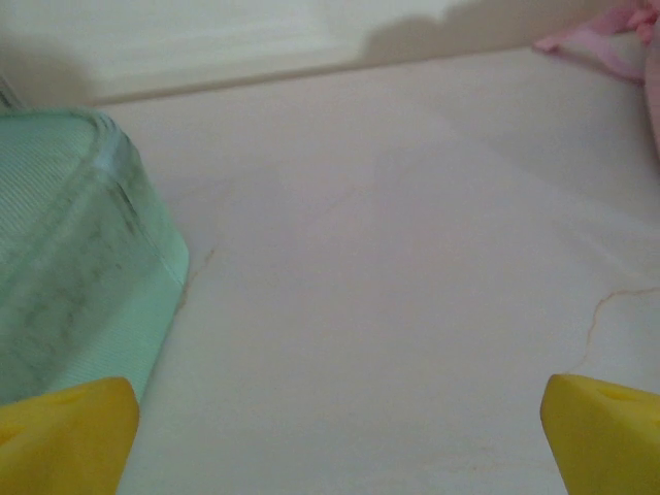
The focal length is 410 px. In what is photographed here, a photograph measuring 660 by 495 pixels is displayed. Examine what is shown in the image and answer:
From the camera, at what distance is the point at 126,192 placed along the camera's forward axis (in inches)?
7.01

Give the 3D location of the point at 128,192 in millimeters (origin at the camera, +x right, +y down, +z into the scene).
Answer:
(-90, -24, 180)

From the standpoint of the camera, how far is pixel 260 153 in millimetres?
315

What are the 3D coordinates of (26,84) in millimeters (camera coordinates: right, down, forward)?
(-315, -169, 415)

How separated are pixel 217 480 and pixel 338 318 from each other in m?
0.09

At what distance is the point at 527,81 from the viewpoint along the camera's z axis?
348 mm

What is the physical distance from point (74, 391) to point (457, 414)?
13.9cm

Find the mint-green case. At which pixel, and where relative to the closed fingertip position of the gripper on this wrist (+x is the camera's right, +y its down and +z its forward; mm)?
(72, 259), offset (-95, -30, 53)

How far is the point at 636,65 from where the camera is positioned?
1.113 feet

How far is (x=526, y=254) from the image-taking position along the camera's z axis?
21.9 centimetres

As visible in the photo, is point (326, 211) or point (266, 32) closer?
point (326, 211)

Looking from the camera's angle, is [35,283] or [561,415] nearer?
[561,415]

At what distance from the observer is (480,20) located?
406mm

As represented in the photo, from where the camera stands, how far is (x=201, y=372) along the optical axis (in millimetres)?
192

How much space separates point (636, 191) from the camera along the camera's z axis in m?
0.24

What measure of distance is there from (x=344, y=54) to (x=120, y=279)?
13.55 inches

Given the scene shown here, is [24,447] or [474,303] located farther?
[474,303]

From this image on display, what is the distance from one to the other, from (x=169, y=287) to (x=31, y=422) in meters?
0.14
